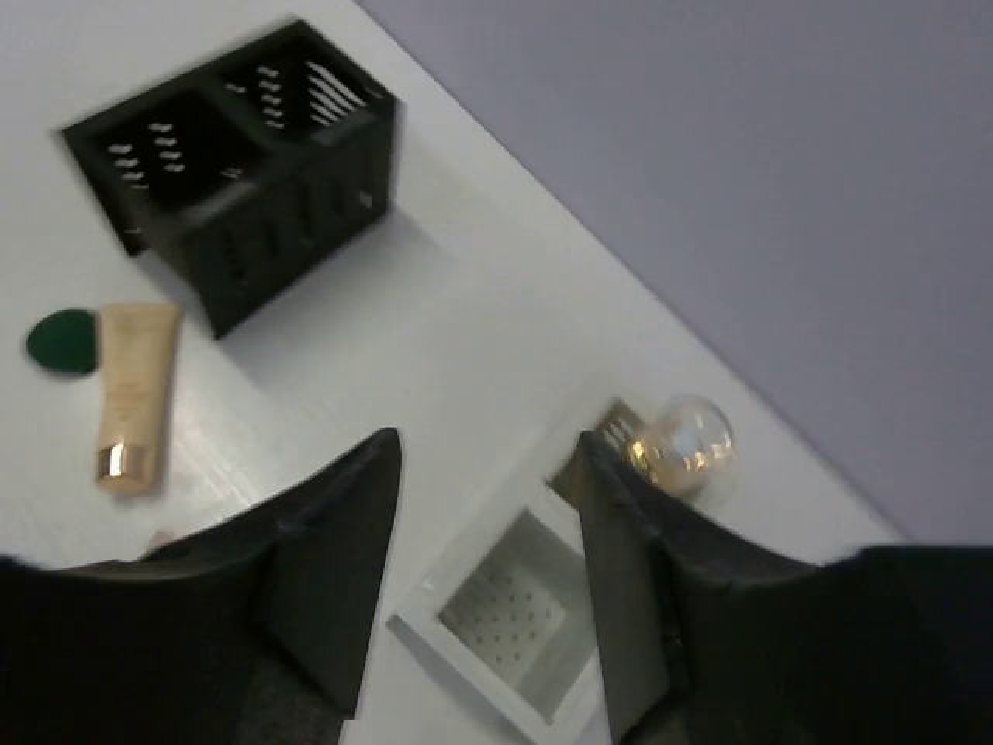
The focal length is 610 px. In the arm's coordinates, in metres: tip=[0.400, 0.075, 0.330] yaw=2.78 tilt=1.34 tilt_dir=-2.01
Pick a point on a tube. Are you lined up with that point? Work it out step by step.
Tube: pixel (135, 329)
Spot straight below the gripper: (375, 588)
Error right in the image ~ -0.189 m
Error up in the image ~ 0.168 m
Image right, in the arm's axes = (cos(yaw), sin(yaw)) = (cos(2.78), sin(2.78)) = (-0.935, 0.354)
Image up, in the arm's axes = (-sin(yaw), cos(yaw)) = (-0.354, -0.935)
Move = error right * image right + error up * image up = -0.189 * (-0.935, 0.354) + 0.168 * (-0.354, -0.935) = (0.117, -0.224) m
Target = tip + move = (0.400, 0.075) + (0.117, -0.224) = (0.517, -0.149) m
Distance to move = sqrt(0.117**2 + (-0.224)**2) = 0.253 m
Lined up (within 0.02 m)? 0.253 >= 0.02, so no
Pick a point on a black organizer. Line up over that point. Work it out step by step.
Black organizer: pixel (301, 166)
Spot straight below the gripper: (375, 588)
Error right in the image ~ -0.081 m
Error up in the image ~ 0.241 m
Image right, in the arm's axes = (cos(yaw), sin(yaw)) = (cos(2.78), sin(2.78)) = (-0.935, 0.354)
Image up, in the arm's axes = (-sin(yaw), cos(yaw)) = (-0.354, -0.935)
Move = error right * image right + error up * image up = -0.081 * (-0.935, 0.354) + 0.241 * (-0.354, -0.935) = (-0.010, -0.254) m
Target = tip + move = (0.400, 0.075) + (-0.010, -0.254) = (0.390, -0.179) m
Distance to move = sqrt((-0.010)**2 + (-0.254)**2) = 0.254 m
Already lined up (within 0.02 m)? 0.254 >= 0.02, so no
